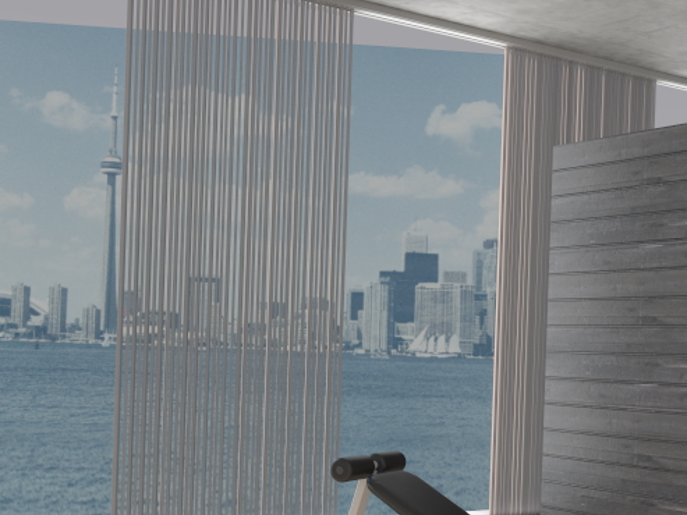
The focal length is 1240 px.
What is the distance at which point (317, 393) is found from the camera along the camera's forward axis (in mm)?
5816

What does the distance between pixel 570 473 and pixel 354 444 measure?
1160 inches

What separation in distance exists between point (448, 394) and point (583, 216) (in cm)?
2957

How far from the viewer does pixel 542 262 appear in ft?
21.6

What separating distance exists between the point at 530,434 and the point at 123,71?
30471mm

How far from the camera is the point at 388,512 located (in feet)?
114

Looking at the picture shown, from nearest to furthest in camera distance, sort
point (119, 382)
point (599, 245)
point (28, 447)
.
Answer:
point (119, 382), point (599, 245), point (28, 447)

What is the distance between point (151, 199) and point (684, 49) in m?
2.95

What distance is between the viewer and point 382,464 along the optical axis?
4.30 m

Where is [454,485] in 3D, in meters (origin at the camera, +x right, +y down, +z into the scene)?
(3.16, 6.50, 34.85)

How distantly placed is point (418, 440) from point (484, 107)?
31.9 ft

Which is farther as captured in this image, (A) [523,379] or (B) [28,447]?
(B) [28,447]

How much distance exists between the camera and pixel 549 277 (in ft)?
19.6

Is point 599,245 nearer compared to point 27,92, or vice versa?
point 599,245

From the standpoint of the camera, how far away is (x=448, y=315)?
3521cm

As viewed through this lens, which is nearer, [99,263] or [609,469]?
[609,469]

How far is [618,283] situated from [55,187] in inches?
1224

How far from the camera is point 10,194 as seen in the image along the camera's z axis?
3521 centimetres

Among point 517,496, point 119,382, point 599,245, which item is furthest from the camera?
point 517,496

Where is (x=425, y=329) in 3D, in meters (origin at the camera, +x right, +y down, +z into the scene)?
(2.34, 2.04, 35.18)

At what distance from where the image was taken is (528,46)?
6.52 m

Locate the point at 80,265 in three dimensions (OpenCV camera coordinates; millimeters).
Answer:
(-7153, 259, 35089)

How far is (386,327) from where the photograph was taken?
35141 mm
